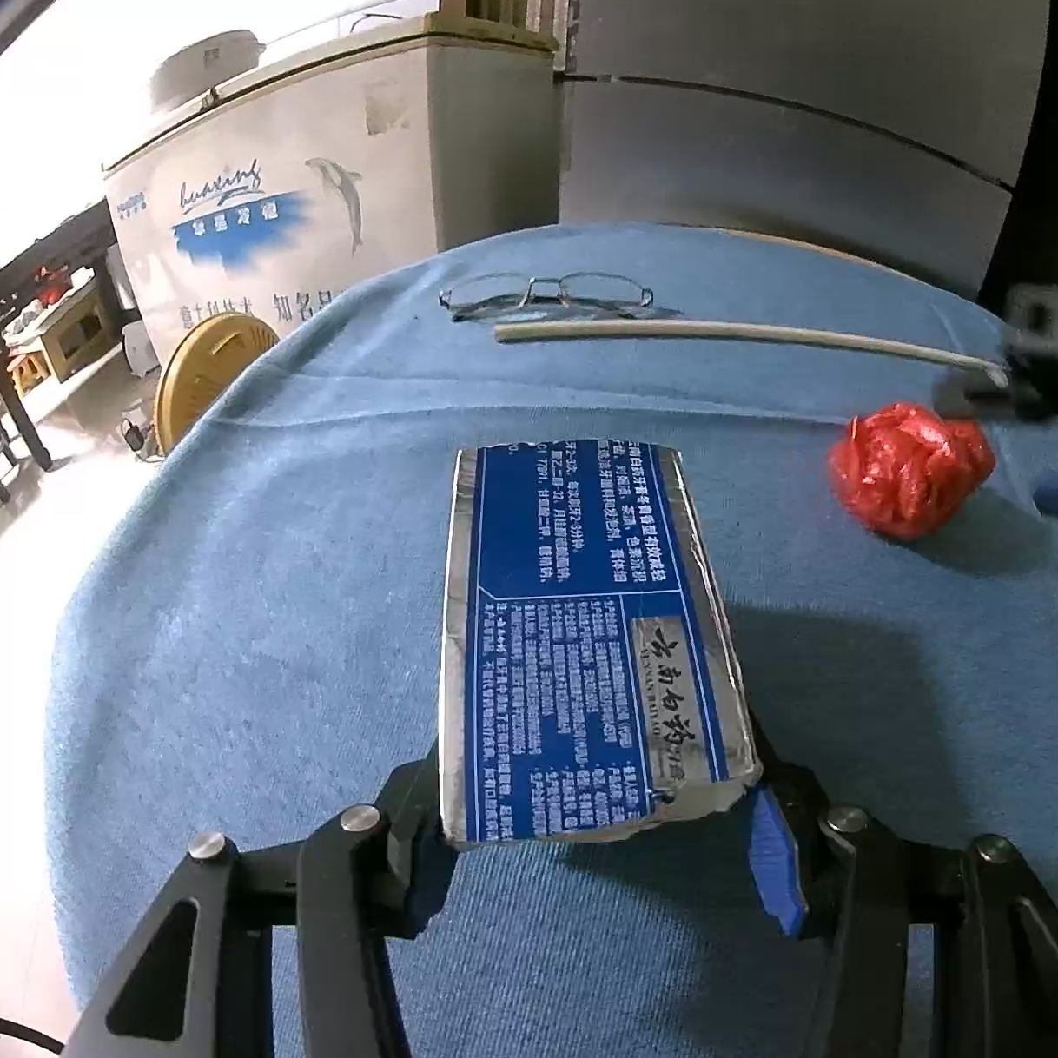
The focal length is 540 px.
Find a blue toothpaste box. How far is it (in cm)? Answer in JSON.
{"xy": [590, 687], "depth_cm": 9.3}
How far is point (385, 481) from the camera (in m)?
0.204
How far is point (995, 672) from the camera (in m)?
0.159
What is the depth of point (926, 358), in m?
0.314
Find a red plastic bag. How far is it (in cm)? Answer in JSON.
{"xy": [903, 467], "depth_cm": 18.1}
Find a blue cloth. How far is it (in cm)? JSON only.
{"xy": [247, 659], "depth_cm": 15.2}
